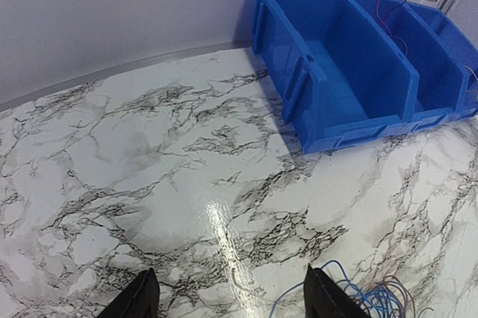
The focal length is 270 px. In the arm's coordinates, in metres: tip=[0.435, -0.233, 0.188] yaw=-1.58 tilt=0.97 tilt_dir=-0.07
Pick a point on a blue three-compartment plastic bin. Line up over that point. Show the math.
Blue three-compartment plastic bin: pixel (355, 84)
Going straight down, the gripper lands at: (215, 287)
Gap right in the image ≈ 0.211 m
Gap up in the image ≈ 0.273 m
Image right, in the arm's axes = (cos(yaw), sin(yaw)) = (cos(-1.58), sin(-1.58)) = (-0.009, -1.000)
Image up, in the arm's axes = (-sin(yaw), cos(yaw)) = (1.000, -0.009)
Move = gap right × image right + gap up × image up = 0.211 × (-0.009, -1.000) + 0.273 × (1.000, -0.009) = (0.271, -0.213) m
Target = tip + move = (0.435, -0.233) + (0.271, -0.213) = (0.706, -0.446) m
Length of the move = √(0.271² + (-0.213)²) = 0.345 m
Already lined up (within 0.02 m)? 0.345 ≥ 0.02, so no
